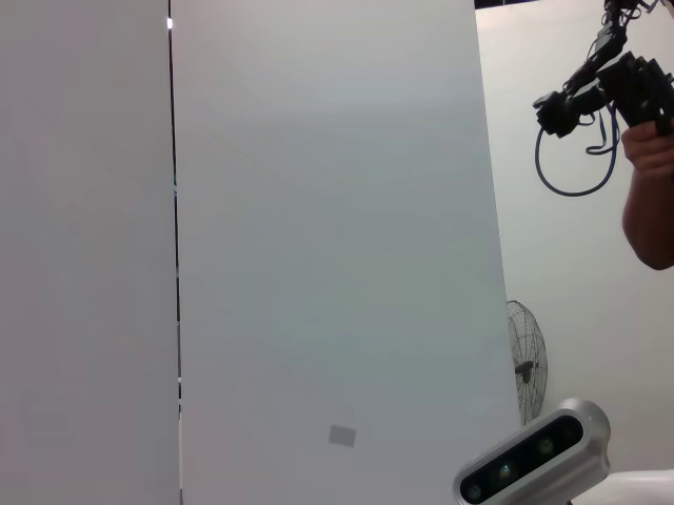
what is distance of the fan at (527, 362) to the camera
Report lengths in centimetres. 272.1
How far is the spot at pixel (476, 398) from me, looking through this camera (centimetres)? 74.5
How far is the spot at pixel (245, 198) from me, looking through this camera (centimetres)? 85.5
